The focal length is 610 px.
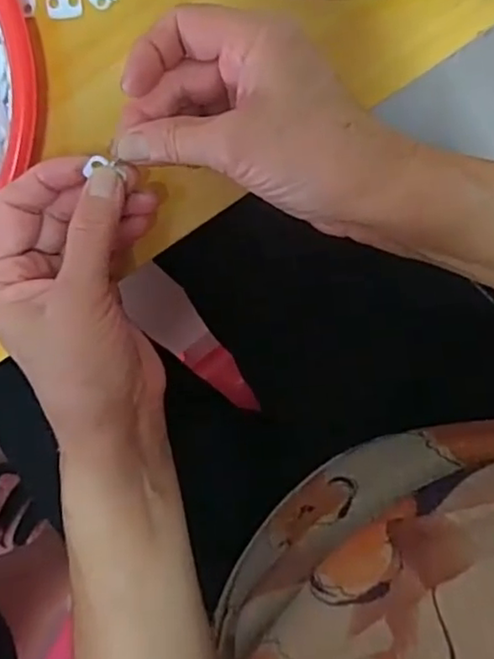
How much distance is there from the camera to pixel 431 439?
1.241 ft

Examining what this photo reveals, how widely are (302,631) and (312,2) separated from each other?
1.001ft

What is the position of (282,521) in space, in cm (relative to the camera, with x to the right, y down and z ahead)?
(2.1, 11.4, 40.7)

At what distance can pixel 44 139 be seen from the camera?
0.994 feet

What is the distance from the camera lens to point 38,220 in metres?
0.273

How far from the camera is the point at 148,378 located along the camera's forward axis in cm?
28.4

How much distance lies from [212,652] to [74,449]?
0.136 metres

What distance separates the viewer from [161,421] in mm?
296

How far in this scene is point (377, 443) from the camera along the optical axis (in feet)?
1.314

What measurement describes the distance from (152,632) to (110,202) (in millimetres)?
193

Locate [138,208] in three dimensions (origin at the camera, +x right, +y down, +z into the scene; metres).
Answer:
(-0.050, -0.057, 0.276)

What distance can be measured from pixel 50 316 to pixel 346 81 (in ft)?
0.580

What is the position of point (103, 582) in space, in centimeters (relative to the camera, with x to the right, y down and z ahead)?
(-6.3, 10.6, 29.1)

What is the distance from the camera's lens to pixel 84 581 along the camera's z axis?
0.291m

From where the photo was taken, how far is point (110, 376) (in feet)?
0.843

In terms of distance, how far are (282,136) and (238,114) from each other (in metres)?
0.020

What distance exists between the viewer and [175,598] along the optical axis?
30.8 cm
